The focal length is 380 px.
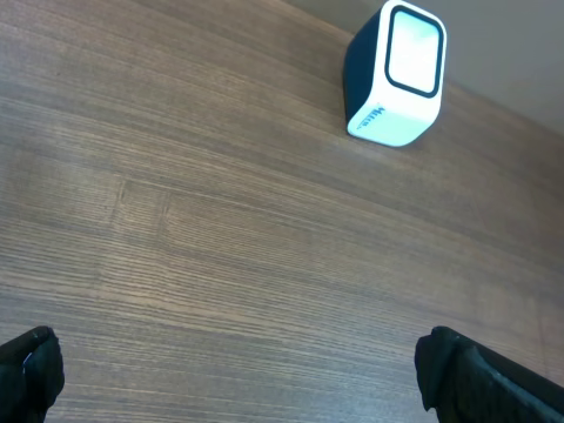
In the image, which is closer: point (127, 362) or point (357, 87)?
point (127, 362)

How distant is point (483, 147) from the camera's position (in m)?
0.542

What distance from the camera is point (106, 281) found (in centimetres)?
26.1

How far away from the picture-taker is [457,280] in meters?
0.428

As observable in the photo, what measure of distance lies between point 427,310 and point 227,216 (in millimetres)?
223

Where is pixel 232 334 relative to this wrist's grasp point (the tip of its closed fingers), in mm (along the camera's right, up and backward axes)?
(-29, -61, -196)

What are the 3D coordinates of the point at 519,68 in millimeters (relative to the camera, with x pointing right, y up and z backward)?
(318, 192, -541)

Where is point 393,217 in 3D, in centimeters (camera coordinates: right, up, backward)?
(11.6, -0.7, -41.5)

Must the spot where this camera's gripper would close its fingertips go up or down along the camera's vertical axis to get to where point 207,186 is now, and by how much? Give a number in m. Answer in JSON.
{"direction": "up", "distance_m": 0.056}

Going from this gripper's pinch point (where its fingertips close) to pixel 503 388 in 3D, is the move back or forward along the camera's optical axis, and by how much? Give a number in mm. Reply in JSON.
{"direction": "back", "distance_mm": 22}

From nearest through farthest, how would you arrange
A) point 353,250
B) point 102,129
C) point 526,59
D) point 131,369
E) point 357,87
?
point 131,369 < point 102,129 < point 353,250 < point 357,87 < point 526,59

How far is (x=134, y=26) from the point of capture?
1.138 ft

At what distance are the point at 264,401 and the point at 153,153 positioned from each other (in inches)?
8.48

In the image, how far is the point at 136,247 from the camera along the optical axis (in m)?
0.279

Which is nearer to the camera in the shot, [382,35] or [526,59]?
[382,35]

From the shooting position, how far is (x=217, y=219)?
1.047ft

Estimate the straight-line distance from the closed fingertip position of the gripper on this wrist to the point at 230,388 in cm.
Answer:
20.7

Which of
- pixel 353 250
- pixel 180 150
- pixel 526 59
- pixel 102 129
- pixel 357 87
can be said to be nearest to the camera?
pixel 102 129

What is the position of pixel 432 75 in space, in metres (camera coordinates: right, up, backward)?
(0.156, 0.142, -0.413)

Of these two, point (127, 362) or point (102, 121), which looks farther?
point (102, 121)

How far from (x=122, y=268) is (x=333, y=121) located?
0.270 m

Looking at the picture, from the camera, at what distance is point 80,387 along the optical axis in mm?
232

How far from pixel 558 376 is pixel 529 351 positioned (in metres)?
0.047

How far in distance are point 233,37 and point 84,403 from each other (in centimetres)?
35.9

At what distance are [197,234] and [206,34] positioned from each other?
215 millimetres

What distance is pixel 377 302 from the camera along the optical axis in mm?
367

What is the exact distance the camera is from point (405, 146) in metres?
0.467
